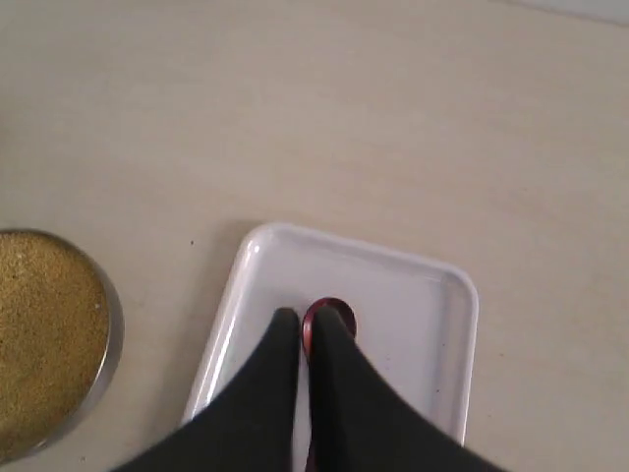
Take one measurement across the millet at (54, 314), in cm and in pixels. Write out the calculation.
Real size ≈ 12.6 cm
Edges: (54, 238), (54, 430)
Apparent size = 430 - 238 = 192 px
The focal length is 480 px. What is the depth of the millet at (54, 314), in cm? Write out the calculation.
Depth = focal length * real size / apparent size = 480 * 12.6 / 192 = 31.5 cm
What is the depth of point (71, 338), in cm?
32.8
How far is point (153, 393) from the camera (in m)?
0.368
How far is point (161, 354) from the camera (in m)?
0.380
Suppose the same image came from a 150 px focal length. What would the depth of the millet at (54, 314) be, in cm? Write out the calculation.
Depth = focal length * real size / apparent size = 150 * 12.6 / 192 = 9.8 cm
